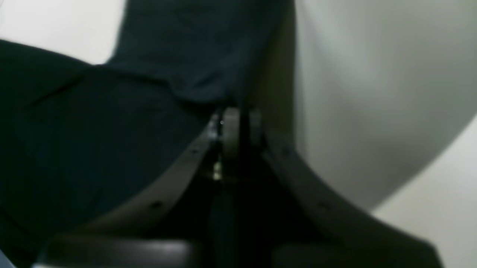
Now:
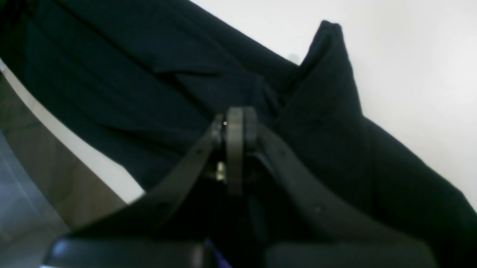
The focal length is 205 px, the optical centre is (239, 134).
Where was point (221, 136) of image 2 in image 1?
on the gripper
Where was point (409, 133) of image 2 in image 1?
hidden
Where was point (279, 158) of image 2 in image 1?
on the gripper
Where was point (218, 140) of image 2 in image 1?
on the gripper
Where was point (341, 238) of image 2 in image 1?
on the gripper
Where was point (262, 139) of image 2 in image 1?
on the gripper
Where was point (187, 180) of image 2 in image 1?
on the gripper
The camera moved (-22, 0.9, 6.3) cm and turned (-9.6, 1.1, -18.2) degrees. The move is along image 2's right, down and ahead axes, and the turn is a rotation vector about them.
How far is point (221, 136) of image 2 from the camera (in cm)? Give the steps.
Same point in image 1: it moves with the camera, so can't triangulate
Depth ≈ 9.7 cm
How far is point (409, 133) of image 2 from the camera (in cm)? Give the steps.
Same point in image 1: hidden, so can't triangulate
Depth ≈ 14.6 cm
